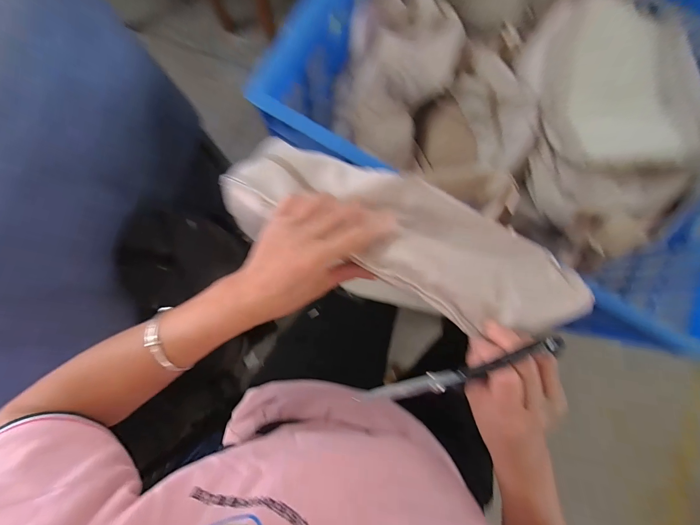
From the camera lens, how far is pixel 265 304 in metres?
0.281

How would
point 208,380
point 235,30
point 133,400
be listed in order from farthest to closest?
point 235,30 → point 208,380 → point 133,400

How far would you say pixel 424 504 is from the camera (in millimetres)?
259

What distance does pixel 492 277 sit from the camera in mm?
291

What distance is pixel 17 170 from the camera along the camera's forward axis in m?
0.365

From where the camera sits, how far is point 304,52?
20.28 inches

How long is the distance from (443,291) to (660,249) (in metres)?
0.616

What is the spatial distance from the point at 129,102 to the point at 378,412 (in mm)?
579

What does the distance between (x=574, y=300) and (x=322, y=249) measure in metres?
0.261

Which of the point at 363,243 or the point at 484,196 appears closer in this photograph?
the point at 363,243

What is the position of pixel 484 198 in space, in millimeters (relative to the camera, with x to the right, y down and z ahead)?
(190, -90, 437)

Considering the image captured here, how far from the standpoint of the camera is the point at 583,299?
32.1 cm

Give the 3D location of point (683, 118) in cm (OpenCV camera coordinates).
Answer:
(54.1, -23.4, 50.1)

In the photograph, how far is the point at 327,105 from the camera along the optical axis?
2.321ft

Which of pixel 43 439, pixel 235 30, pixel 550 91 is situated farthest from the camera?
pixel 235 30

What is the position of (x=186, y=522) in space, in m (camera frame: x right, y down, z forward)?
(-0.097, 0.155, 0.184)

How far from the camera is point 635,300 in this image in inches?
25.33

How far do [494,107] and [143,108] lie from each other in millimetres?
590

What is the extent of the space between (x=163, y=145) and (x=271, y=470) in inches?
21.96

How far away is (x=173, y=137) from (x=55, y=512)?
566 mm

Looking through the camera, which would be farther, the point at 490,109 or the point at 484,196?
the point at 490,109

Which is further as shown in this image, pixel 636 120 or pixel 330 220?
pixel 636 120

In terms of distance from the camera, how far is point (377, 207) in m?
0.294
